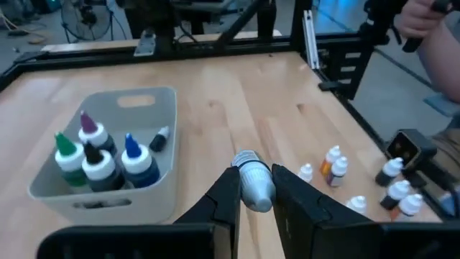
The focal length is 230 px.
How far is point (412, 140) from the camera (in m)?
0.311
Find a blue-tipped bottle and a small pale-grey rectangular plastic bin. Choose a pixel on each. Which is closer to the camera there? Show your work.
Blue-tipped bottle: pixel (139, 162), depth ≈ 23.4 cm
Small pale-grey rectangular plastic bin: pixel (136, 111), depth ≈ 38.2 cm
Compare the depths: 23.4 < 38.2
Closer to the camera: blue-tipped bottle
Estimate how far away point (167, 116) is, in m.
0.391
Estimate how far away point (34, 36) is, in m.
3.100
